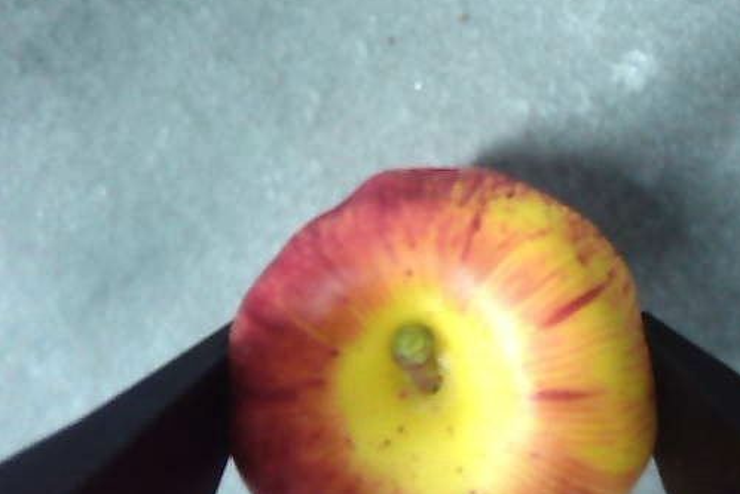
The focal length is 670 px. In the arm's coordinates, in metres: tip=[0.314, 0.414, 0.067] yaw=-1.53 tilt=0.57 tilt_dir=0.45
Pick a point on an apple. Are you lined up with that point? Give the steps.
Apple: at (442, 353)
Spot straight below the gripper: (443, 339)
Error right in the picture ≈ 0.007 m
Error up in the picture ≈ 0.001 m
Picture right, in the arm's axes = (cos(yaw), sin(yaw)) = (cos(-1.53), sin(-1.53)) = (0.041, -0.999)
Picture up, in the arm's axes = (-sin(yaw), cos(yaw)) = (0.999, 0.041)
Move = error right × picture right + error up × picture up = 0.007 × (0.041, -0.999) + 0.001 × (0.999, 0.041) = (0.001, -0.007) m
Target = tip + move = (0.314, 0.414) + (0.001, -0.007) = (0.315, 0.407) m
Distance to move = √(0.001² + (-0.007)²) = 0.007 m
Lined up (within 0.02 m)? 0.007 < 0.02, so yes
